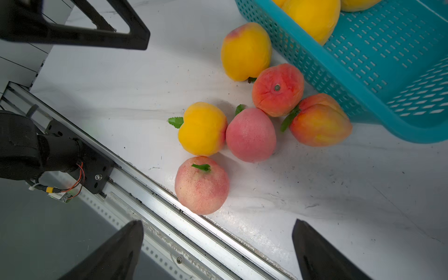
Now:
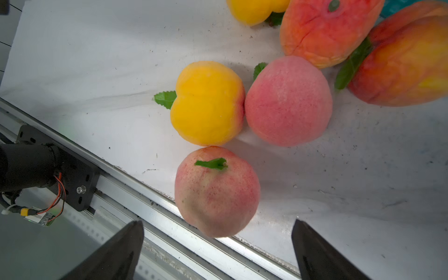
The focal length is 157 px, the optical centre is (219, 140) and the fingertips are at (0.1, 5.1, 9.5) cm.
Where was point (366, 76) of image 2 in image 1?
[294, 127]
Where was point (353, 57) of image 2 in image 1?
[291, 114]
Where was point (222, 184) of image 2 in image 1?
[206, 180]
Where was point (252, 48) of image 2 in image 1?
[236, 93]
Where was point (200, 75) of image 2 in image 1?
[200, 112]
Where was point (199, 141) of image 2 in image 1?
[194, 152]
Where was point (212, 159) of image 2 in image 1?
[202, 164]
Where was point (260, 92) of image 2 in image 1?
[233, 128]
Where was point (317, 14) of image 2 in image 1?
[268, 91]
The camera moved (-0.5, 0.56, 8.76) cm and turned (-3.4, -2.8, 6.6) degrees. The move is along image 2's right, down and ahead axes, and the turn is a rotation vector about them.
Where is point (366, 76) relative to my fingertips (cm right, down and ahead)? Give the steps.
In image 1: (294, 127)
Lens distortion: small
Corrected for the turn = (294, 127) rotated by (3.4, 2.8, -6.6) degrees = (302, 108)
Disparity in x = 302 − 366 = -64 px
Pixels from centre = 302 − 219 = 83 px
Depth = (focal length × move right − pixels from centre × move ahead) / disparity = (157 × (-0.5) − 83 × 8.76) / (-64) = (-78.5 − 727.08) / (-64) = -805.58 / (-64) = 12.6 cm
Right of the camera ≈ 11.8 cm
Down from the camera ≈ -4.8 cm
Offset = (right, down, depth) − fingertips = (11.8, -4.8, 12.6) − (0.1, 5.1, 9.5) = (11.7, -9.9, 3.1) cm
Between the fingers? no
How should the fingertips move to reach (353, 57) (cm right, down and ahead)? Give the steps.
In image 1: (291, 114)
Lens distortion: small
Corrected for the turn = (291, 114) rotated by (3.4, 2.8, -6.6) degrees = (297, 95)
Disparity in x = 297 − 353 = -56 px
Pixels from centre = 297 − 219 = 78 px
Depth = (focal length × move right − pixels from centre × move ahead) / disparity = (157 × (-0.5) − 78 × 8.76) / (-56) = (-78.5 − 683.28) / (-56) = -761.78 / (-56) = 13.6 cm
Right of the camera ≈ 11.7 cm
Down from the camera ≈ -6.7 cm
Offset = (right, down, depth) − fingertips = (11.7, -6.7, 13.6) − (0.1, 5.1, 9.5) = (11.6, -11.8, 4.1) cm
Between the fingers? no
